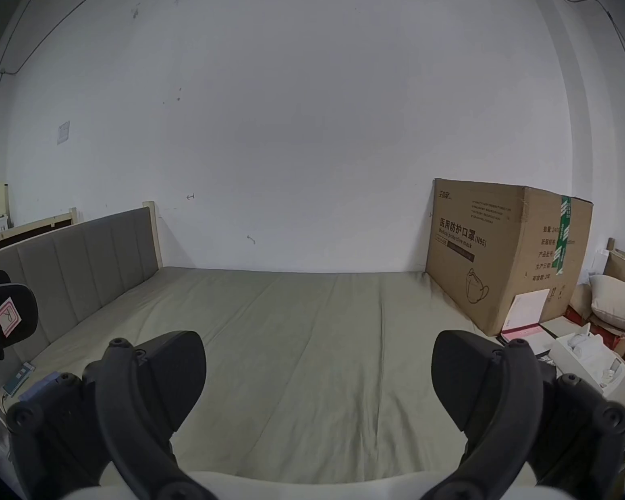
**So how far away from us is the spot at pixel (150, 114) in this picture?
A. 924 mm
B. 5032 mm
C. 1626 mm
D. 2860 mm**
A.

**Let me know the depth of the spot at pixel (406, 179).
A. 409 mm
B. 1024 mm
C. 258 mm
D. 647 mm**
B.

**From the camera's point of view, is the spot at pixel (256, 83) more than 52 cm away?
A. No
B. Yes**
B.

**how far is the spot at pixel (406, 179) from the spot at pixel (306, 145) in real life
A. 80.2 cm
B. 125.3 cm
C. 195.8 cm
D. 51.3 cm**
D.

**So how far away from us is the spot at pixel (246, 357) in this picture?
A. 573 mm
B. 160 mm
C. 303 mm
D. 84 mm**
A.

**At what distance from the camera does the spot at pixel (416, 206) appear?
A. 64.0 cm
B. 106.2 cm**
B.

